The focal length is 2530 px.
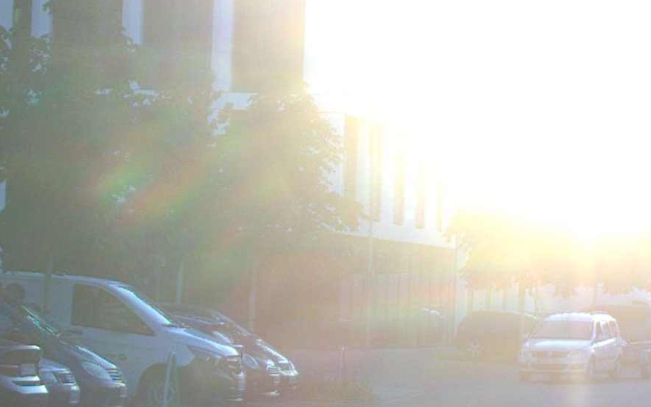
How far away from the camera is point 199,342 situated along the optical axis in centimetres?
3501

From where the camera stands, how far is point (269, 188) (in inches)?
1842

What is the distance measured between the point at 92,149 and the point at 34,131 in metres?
2.93

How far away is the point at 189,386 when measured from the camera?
34.9m

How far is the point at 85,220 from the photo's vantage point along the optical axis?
107ft

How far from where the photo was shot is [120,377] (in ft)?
100

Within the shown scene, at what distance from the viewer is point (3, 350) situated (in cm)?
2541

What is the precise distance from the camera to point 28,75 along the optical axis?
3364 centimetres

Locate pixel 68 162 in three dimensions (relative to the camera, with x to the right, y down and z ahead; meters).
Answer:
(-3.23, -0.51, 31.91)

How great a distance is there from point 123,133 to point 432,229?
47.2 metres

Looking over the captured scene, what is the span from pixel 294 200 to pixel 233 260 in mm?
2605

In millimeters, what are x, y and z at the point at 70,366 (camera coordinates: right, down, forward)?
(-2852, 1815, 28324)

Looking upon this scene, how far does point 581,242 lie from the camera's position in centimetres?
7040

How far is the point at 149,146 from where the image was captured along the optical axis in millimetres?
32683

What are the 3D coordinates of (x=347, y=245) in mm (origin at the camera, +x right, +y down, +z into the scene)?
(396, 748, 45382)
